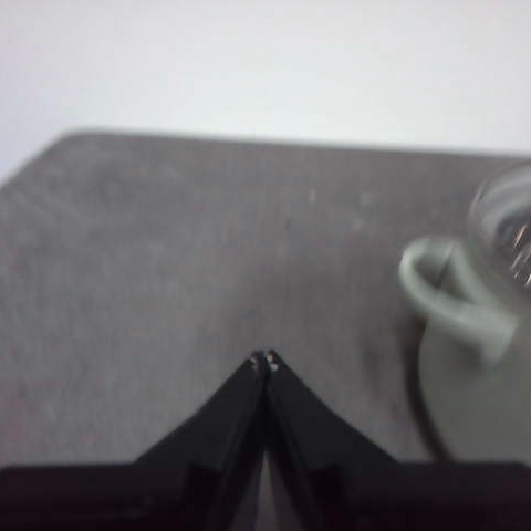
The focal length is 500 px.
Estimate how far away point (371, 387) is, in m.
0.35
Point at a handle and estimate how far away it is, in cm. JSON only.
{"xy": [485, 329], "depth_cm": 21.7}
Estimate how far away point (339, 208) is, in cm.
57.3
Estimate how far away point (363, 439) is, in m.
0.09
